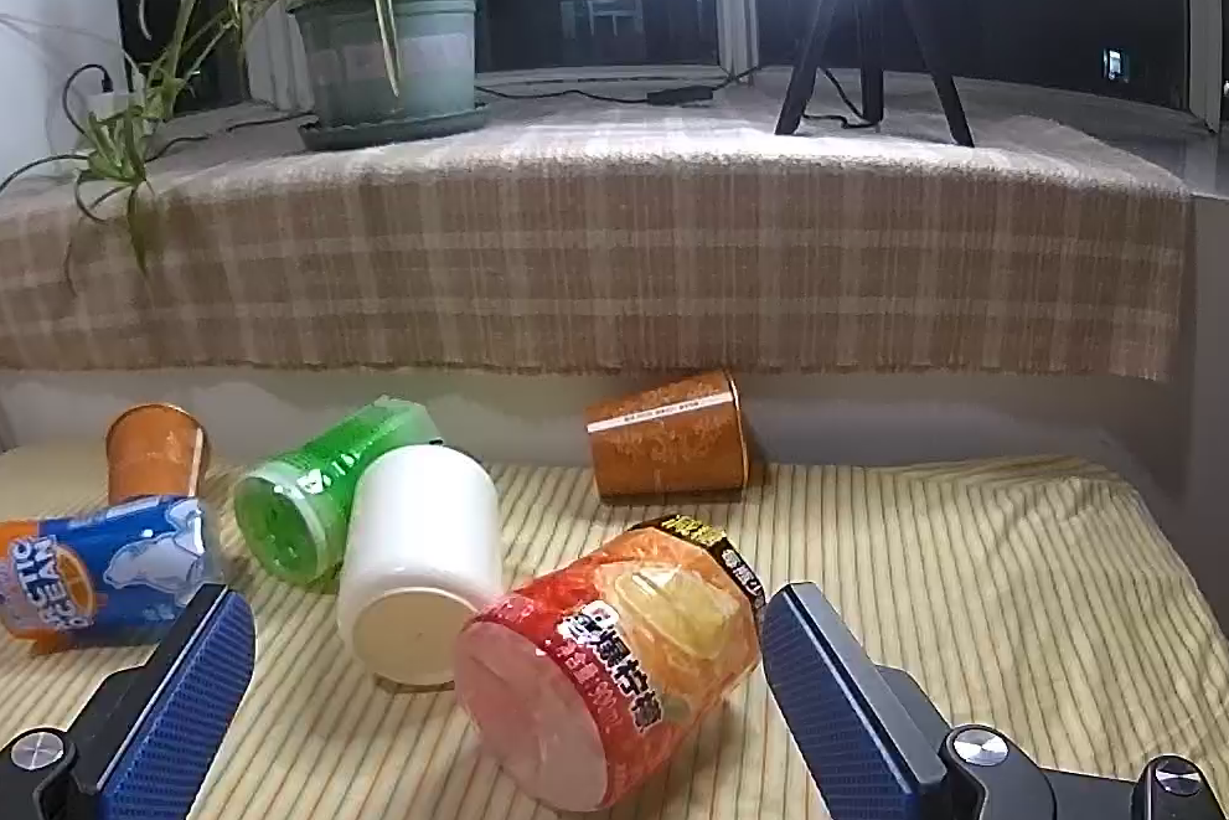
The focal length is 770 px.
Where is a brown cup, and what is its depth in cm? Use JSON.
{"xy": [670, 434], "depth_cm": 39.7}
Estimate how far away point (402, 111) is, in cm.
50.7
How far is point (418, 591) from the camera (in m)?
0.282
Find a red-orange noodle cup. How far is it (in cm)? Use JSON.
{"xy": [612, 668], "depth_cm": 21.7}
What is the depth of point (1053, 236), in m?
0.352
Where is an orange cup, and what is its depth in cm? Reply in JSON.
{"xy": [155, 453], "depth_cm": 40.6}
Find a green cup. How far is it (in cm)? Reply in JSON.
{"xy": [326, 500], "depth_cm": 36.5}
